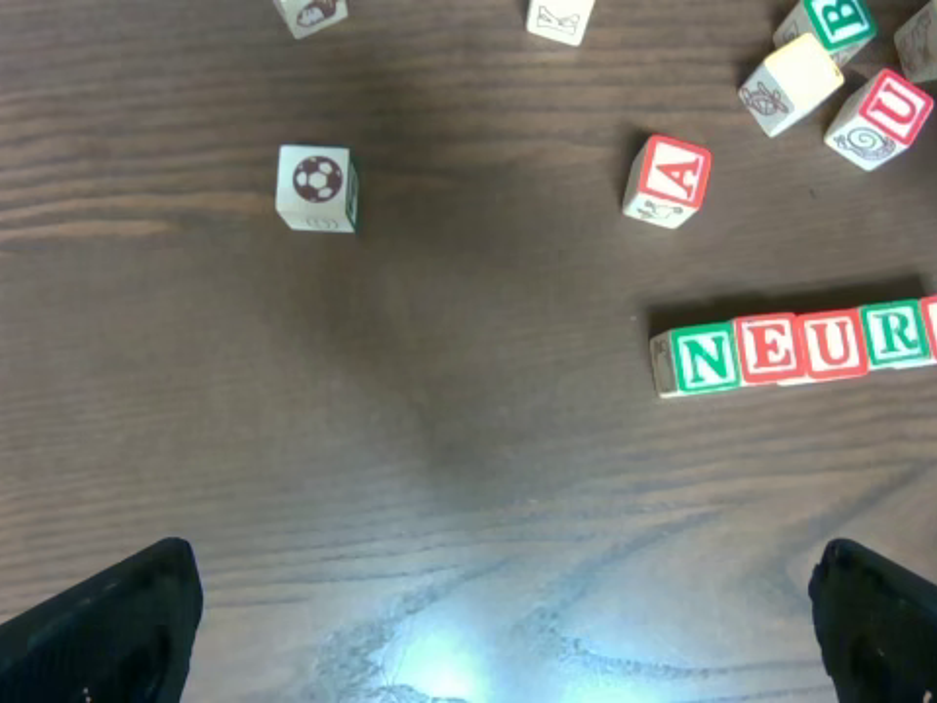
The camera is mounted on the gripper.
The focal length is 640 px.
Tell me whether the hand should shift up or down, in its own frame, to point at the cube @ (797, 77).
up

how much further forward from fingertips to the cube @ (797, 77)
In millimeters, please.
about 255 mm

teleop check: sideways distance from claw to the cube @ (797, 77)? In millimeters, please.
141 mm right

